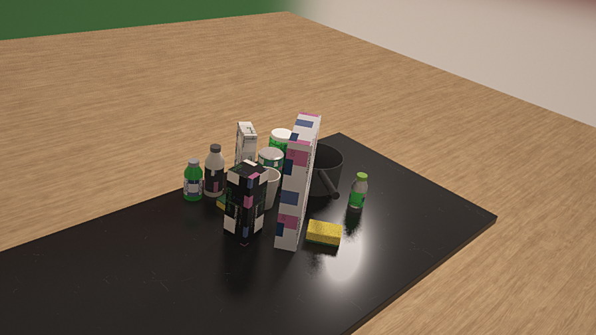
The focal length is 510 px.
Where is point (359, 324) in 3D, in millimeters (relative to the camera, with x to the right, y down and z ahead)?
(135, 345, 1109)

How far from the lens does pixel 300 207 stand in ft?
3.952

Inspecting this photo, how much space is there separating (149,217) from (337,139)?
0.785m

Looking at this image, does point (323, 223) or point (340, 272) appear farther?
point (323, 223)

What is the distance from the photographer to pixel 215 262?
3.935ft

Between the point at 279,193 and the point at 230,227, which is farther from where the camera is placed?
the point at 279,193

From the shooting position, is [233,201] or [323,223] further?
[323,223]

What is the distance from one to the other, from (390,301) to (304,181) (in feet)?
1.138

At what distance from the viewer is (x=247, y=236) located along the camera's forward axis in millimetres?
1255

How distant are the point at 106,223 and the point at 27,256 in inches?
7.68

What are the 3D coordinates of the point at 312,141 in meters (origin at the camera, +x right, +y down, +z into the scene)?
(0.032, -0.058, 1.139)

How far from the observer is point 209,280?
3.765 ft

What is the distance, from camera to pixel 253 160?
1460 millimetres

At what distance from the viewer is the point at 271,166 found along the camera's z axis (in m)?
1.456

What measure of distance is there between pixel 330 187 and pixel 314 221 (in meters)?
0.099

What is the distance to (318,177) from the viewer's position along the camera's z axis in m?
1.469

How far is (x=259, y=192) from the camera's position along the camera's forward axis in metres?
1.222

